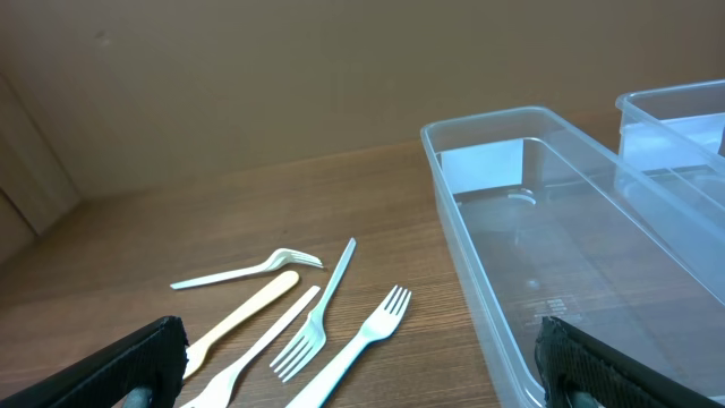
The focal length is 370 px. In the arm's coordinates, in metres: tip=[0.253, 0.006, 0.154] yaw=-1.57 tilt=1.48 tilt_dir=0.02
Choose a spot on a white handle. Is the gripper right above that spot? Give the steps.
White handle: pixel (286, 281)
Going straight down, the gripper lands: below the image
Offset right in the image ≈ -0.108 m
Offset up in the image ≈ 0.209 m
Image right, in the arm's axes = (cos(yaw), sin(yaw)) = (cos(-1.57), sin(-1.57)) = (0.001, -1.000)
Image up, in the arm's axes = (-sin(yaw), cos(yaw)) = (1.000, 0.001)
Move = offset right * image right + offset up * image up = -0.108 * (0.001, -1.000) + 0.209 * (1.000, 0.001) = (0.209, 0.108) m
Target = tip + move = (0.253, 0.006) + (0.209, 0.108) = (0.462, 0.114) m
Length of the move = sqrt(0.209^2 + 0.108^2) = 0.235 m
Lined up (within 0.02 m)? 0.235 >= 0.02, so no
